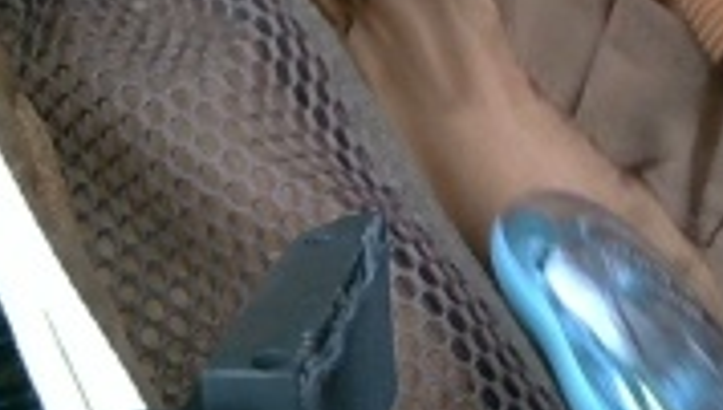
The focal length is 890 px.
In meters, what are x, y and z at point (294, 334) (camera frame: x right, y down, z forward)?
(-0.005, 0.011, 0.074)

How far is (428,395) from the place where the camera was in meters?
0.126

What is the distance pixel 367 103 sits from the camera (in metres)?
0.150

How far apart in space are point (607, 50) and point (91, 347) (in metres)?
0.101

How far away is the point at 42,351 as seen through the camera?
3.94 inches

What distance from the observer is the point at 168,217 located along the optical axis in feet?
0.434

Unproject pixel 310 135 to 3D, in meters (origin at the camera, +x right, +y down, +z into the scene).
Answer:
(-0.007, -0.011, 0.141)

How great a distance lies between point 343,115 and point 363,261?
5.9 cm

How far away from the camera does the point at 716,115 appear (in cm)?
13.3

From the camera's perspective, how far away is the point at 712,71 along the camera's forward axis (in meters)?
0.128

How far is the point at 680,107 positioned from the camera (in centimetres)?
14.1

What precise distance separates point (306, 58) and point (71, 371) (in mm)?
67

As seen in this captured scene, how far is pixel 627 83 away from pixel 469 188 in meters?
0.050

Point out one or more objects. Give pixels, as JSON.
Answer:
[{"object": "brown mesh pocket", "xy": [261, 131]}]

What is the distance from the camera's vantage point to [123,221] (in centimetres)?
13.2
